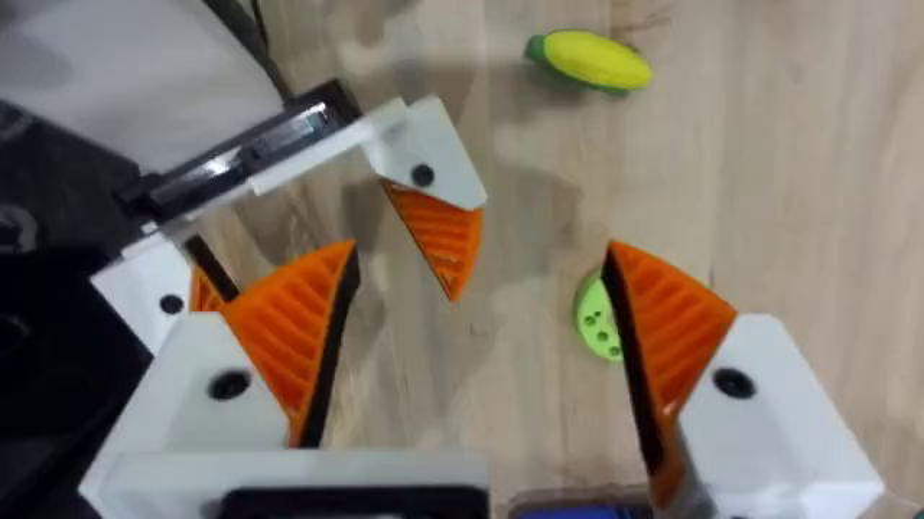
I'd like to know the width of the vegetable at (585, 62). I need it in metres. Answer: 0.034 m
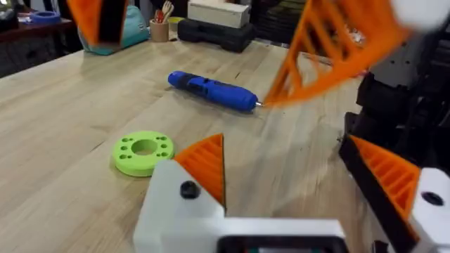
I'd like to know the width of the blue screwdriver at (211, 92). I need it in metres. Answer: 0.047 m
